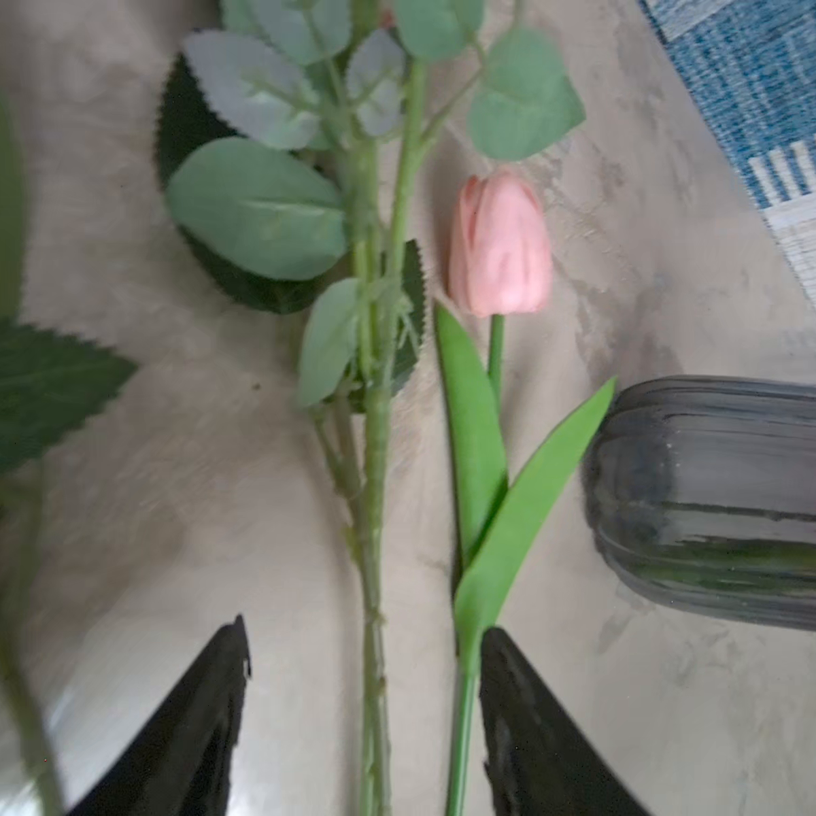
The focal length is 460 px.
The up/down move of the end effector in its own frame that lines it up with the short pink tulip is 6 cm up.
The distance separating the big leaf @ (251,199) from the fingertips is 9 cm.
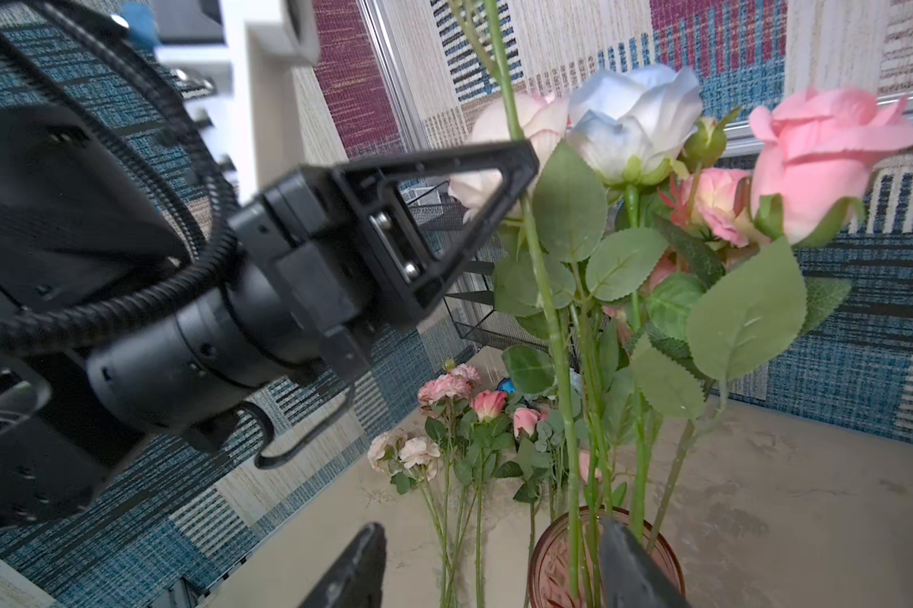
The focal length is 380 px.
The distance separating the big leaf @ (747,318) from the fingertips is 16 cm.
